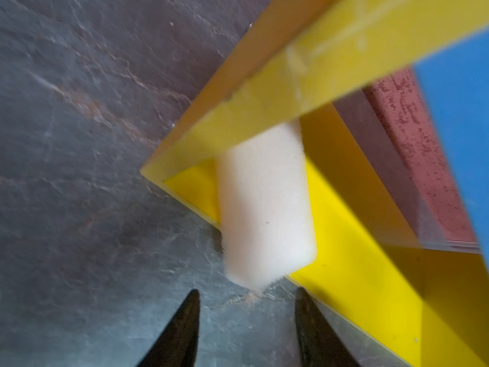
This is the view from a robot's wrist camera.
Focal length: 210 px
In the wrist camera image, does the sponge need to be moved right or left to be at the yellow bottom board at column 417, row 296? Answer: right
After a forward step of 10 cm, would the gripper's fingertips sit short of the sponge? Return a boolean. Answer: false
robot gripper, avoid the sponge: which vertical image direction? Answer: down
Looking at the frame, which way is the sponge from the yellow bottom board at column 417, row 296, up or down? Answer: up
Seen from the camera, does the sponge appear closer or farther than the yellow bottom board at column 417, row 296? Answer: closer
